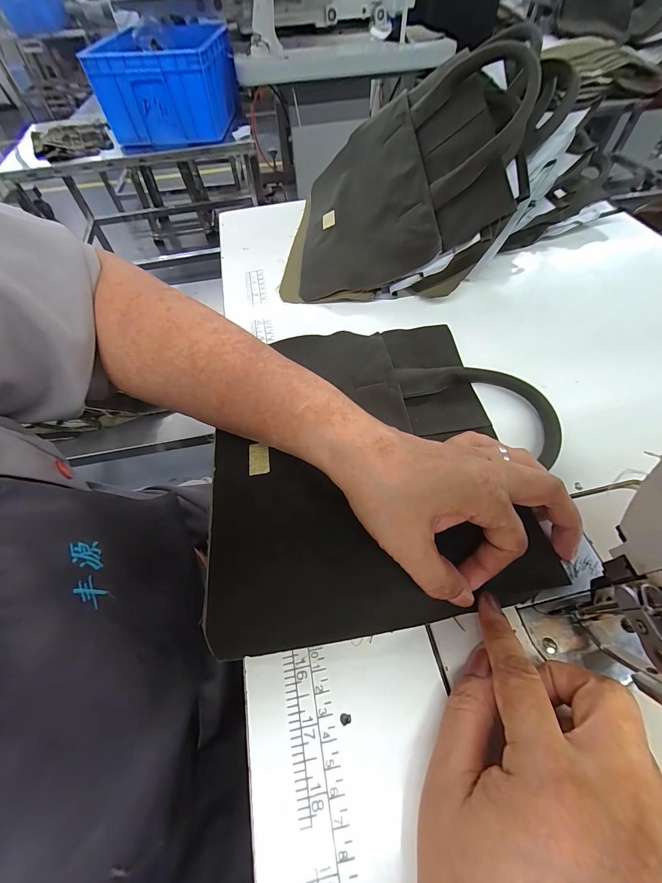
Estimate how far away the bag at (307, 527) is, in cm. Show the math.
Edges: (207, 573), (567, 573)
Physical span ≈ 28.0 cm
Span in pixels = 567 − 207 = 360 px
Focal length ≈ 330 px
Distance from the camera = focal length × physical span ÷ span in pixels = 330 × 28.0 ÷ 360 = 25.7 cm
